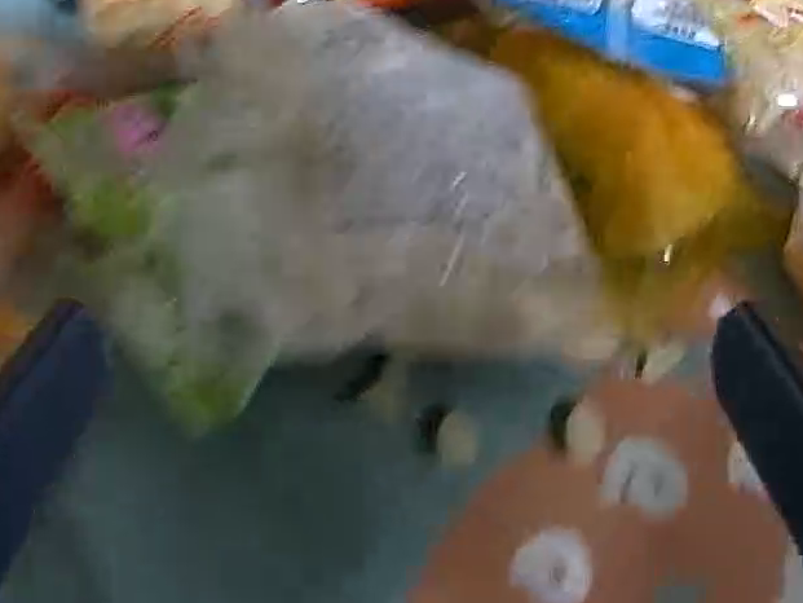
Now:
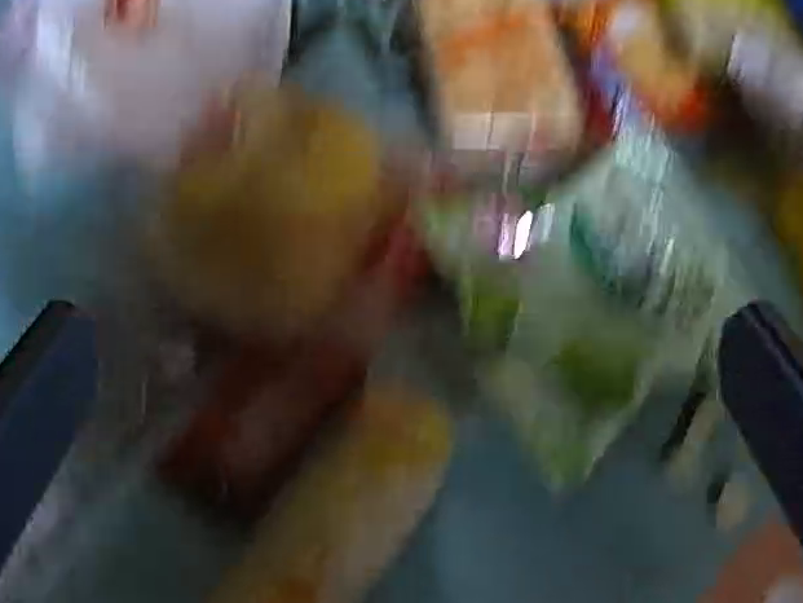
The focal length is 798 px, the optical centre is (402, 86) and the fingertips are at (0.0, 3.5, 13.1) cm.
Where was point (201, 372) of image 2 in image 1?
out of view
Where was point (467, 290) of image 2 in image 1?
[85, 202]
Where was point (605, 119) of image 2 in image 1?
[275, 4]
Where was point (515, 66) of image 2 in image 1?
out of view
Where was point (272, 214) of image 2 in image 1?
out of view
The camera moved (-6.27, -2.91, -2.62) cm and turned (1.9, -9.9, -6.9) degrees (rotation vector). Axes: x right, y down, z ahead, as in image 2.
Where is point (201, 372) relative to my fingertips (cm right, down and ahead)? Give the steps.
In image 1: out of view, so can't triangulate
Depth ≈ 20.0 cm
Right of the camera ≈ -5.4 cm
Down from the camera ≈ 7.7 cm
From the fingertips = (right, down, depth) - fingertips = (-5.4, 7.7, 20.0) - (0.0, 3.5, 13.1) = (-5.4, 4.2, 6.9) cm
Would the fingertips close on that exact spot? no
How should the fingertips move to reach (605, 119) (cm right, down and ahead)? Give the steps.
In image 1: (275, 4)
Lens distortion: small
Without the rotation = (275, 4) rotated by (-1.9, 9.9, 6.9) degrees = (423, 25)
Disparity in x = 423 - 605 = -182 px
Pixels from centre = 423 - 402 = 21 px
Depth = (focal length * move right - pixels from centre * move ahead) / disparity = (798 * (-6.27) - 21 * (-2.62)) / (-182) = (-5003.46 - (-55.02)) / (-182) = -4948.44 / (-182) = 27.2 cm
Right of the camera ≈ 7.1 cm
Down from the camera ≈ 1.1 cm
From the fingertips = (right, down, depth) - fingertips = (7.1, 1.1, 27.2) - (0.0, 3.5, 13.1) = (7.1, -2.4, 14.1) cm
Would the fingertips close on that exact spot? no
